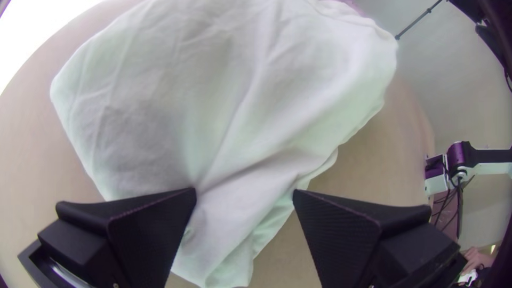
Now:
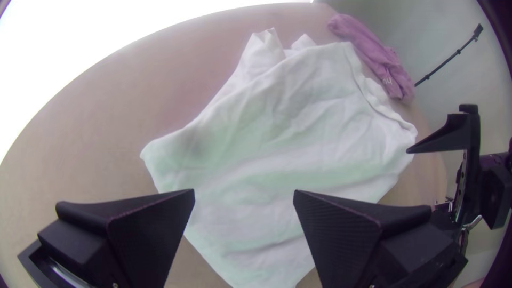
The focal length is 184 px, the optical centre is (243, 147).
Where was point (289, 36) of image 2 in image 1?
out of view
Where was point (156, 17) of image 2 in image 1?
out of view
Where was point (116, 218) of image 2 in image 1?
on the gripper
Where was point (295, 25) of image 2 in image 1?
out of view
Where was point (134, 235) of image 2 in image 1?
on the gripper
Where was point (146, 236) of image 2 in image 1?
on the gripper
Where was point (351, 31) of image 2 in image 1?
out of view
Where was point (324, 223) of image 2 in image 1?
on the gripper
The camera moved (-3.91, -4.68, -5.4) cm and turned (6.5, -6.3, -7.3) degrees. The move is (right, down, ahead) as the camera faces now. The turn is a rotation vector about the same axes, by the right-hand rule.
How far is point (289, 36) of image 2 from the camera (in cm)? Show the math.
Same point in image 1: out of view, so can't triangulate
Estimated depth ≈ 27.4 cm
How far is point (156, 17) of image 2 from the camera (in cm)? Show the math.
Same point in image 1: out of view, so can't triangulate
Estimated depth ≈ 23.4 cm
